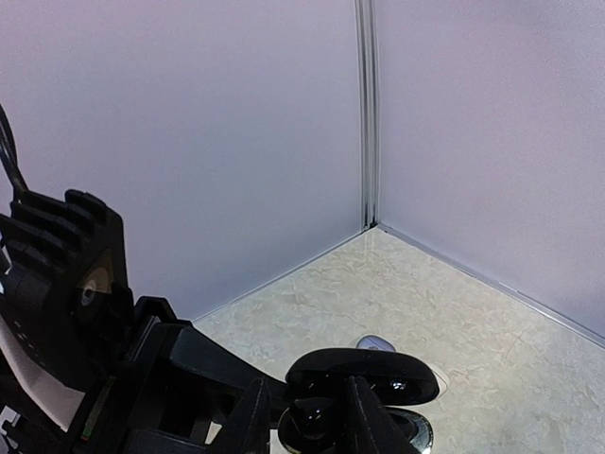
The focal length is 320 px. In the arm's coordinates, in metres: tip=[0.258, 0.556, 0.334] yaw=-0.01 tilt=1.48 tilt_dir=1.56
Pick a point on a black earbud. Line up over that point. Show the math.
Black earbud: pixel (317, 416)
Going straight down, the gripper lands: below the image
Offset right in the image ≈ 0.002 m
Offset up in the image ≈ -0.007 m (as if seen from straight overhead; perspective puts the point's pixel above the landing spot)
Image right, in the arm's axes = (cos(yaw), sin(yaw)) = (cos(-0.01), sin(-0.01)) = (1.000, -0.010)
Image up, in the arm's axes = (-sin(yaw), cos(yaw)) = (0.010, 1.000)
Move = offset right · image right + offset up · image up = 0.002 · (1.000, -0.010) + (-0.007) · (0.010, 1.000) = (0.002, -0.007) m
Target = tip + move = (0.258, 0.556) + (0.002, -0.007) = (0.260, 0.549) m
Length of the move = √(0.002² + (-0.007)²) = 0.007 m
Lined up already (within 0.02 m)? 0.007 < 0.02, so yes
